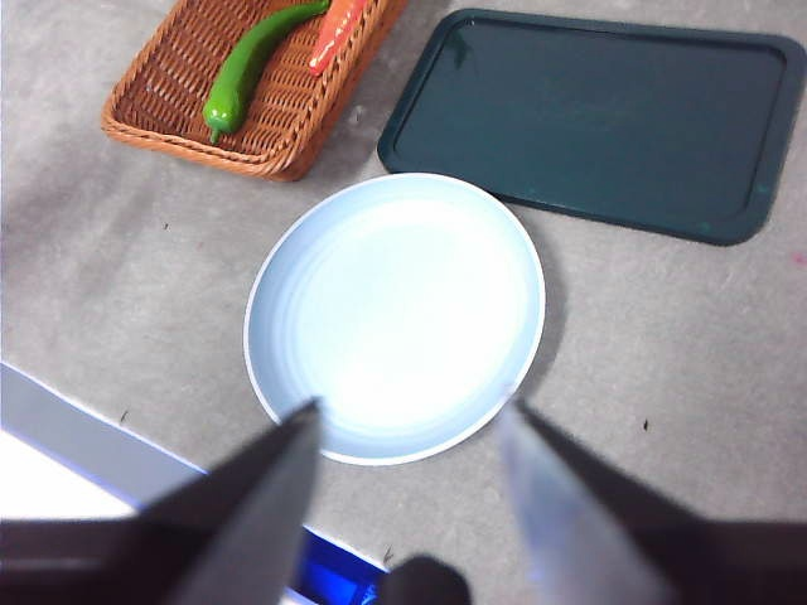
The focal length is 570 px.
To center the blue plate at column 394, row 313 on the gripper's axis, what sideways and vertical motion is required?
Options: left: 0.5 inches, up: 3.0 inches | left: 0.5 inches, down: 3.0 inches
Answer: left: 0.5 inches, down: 3.0 inches
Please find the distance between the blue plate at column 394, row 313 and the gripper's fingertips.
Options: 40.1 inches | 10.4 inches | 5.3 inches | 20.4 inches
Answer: 10.4 inches
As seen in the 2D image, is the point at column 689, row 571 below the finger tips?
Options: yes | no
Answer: yes
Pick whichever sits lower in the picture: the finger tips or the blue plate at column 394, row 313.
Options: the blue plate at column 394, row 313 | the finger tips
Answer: the finger tips
